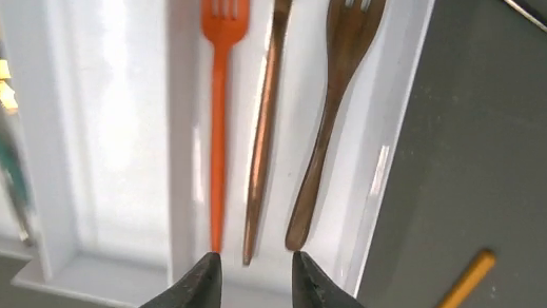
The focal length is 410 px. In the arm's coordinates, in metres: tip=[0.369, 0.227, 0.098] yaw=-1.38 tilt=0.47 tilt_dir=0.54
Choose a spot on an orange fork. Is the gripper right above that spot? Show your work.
Orange fork: pixel (226, 0)
Spot straight below the gripper: (284, 175)
Error right in the picture: about -0.029 m
Error up in the picture: about 0.085 m
Picture right, in the arm's axes = (cos(yaw), sin(yaw)) = (cos(-1.38), sin(-1.38)) = (0.190, -0.982)
Picture up, in the arm's axes = (-sin(yaw), cos(yaw)) = (0.982, 0.190)
Move = error right * picture right + error up * picture up = -0.029 * (0.190, -0.982) + 0.085 * (0.982, 0.190) = (0.078, 0.045) m
Target = tip + move = (0.369, 0.227) + (0.078, 0.045) = (0.447, 0.272) m
Length of the move = sqrt(0.078^2 + 0.045^2) = 0.090 m
Lined up (within 0.02 m)? 0.090 >= 0.02, so no
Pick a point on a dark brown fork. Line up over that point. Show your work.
Dark brown fork: pixel (352, 23)
Spot straight below the gripper: (284, 175)
Error right in the picture: about 0.029 m
Error up in the picture: about 0.077 m
Picture right, in the arm's axes = (cos(yaw), sin(yaw)) = (cos(-1.38), sin(-1.38)) = (0.190, -0.982)
Picture up, in the arm's axes = (-sin(yaw), cos(yaw)) = (0.982, 0.190)
Move = error right * picture right + error up * picture up = 0.029 * (0.190, -0.982) + 0.077 * (0.982, 0.190) = (0.081, -0.014) m
Target = tip + move = (0.369, 0.227) + (0.081, -0.014) = (0.450, 0.213) m
Length of the move = sqrt(0.081^2 + (-0.014)^2) = 0.082 m
Lined up already (within 0.02 m)? 0.082 >= 0.02, so no
